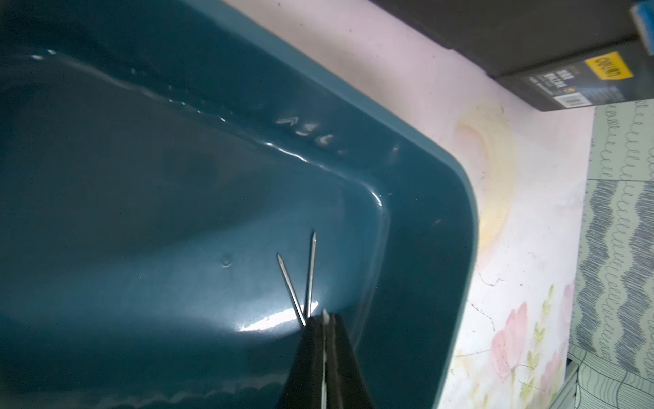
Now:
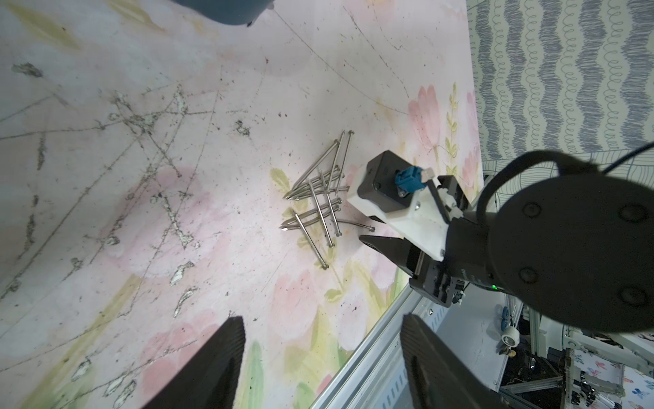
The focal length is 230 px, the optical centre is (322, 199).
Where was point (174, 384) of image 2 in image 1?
on the gripper
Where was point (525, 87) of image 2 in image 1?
[647, 294]
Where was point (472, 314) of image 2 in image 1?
out of view
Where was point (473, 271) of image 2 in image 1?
out of view
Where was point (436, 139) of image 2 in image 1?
[516, 360]
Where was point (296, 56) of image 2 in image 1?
hidden
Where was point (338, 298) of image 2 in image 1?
out of view
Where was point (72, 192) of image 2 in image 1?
out of view
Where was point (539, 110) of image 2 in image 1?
out of view
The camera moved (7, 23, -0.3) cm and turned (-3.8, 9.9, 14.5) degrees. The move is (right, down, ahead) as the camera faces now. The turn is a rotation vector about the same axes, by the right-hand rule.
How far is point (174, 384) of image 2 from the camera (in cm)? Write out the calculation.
In image 1: it moves with the camera, so can't triangulate
Depth ≈ 6.2 cm
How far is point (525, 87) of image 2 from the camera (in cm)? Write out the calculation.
In image 1: (647, 294)
Lens distortion: small, but non-square pixels can throw off triangulation
Depth ≈ 52.6 cm
